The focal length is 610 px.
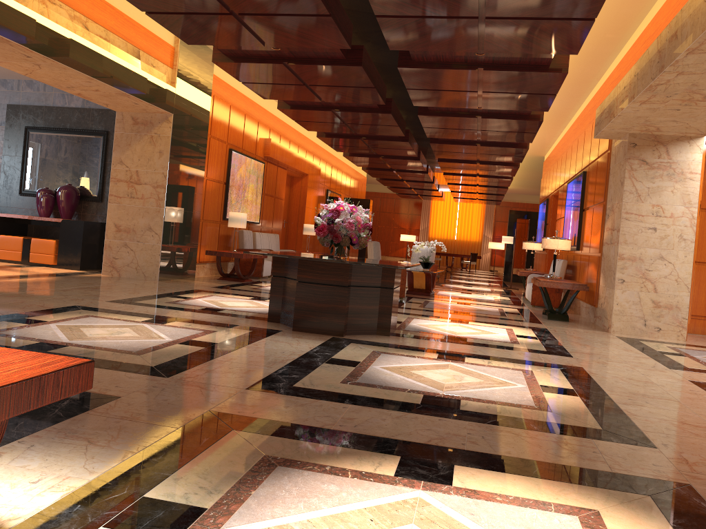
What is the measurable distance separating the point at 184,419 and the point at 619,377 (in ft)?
12.2

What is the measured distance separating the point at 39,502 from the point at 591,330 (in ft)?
25.2

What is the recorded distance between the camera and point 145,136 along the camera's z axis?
1006 centimetres

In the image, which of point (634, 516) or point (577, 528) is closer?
point (577, 528)

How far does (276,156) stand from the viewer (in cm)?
1483

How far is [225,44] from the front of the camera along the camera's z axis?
25.4ft

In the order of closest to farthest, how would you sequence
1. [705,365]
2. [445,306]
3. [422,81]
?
1. [705,365]
2. [422,81]
3. [445,306]

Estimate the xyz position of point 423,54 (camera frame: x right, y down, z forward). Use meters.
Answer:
(0.89, -2.36, 7.73)

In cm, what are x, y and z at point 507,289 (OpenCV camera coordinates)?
(414, 133, 1642)

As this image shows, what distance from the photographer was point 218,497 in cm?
215

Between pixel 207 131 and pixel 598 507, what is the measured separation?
10070 millimetres

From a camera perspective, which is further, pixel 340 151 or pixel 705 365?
pixel 340 151

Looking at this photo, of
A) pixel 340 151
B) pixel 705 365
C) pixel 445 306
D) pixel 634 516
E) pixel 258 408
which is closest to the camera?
pixel 634 516

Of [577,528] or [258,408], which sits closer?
[577,528]

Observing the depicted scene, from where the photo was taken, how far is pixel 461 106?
9.95 meters

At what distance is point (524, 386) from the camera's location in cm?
442

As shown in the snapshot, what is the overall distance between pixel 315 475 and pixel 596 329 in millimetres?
7152

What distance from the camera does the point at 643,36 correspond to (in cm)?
786

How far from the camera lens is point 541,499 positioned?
239cm

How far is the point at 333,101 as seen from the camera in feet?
34.2

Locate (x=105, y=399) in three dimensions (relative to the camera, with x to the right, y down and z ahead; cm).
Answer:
(-130, 83, 320)

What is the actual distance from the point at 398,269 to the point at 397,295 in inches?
11.4

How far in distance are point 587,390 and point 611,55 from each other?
6.83 meters
